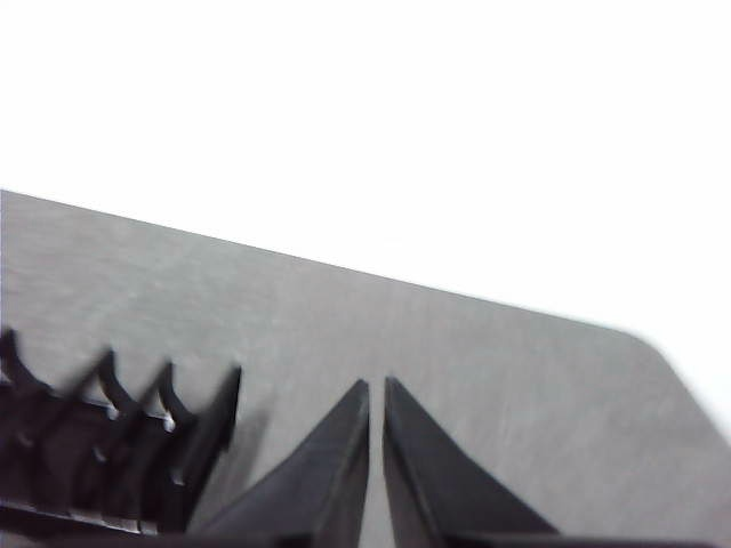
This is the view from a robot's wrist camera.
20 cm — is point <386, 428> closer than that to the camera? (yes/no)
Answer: Yes.
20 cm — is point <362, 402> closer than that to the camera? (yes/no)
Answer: Yes.
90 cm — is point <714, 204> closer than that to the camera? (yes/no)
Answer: Yes.
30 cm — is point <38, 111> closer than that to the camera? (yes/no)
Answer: No.
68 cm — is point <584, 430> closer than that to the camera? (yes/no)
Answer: Yes.
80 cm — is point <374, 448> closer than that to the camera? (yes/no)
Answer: Yes.
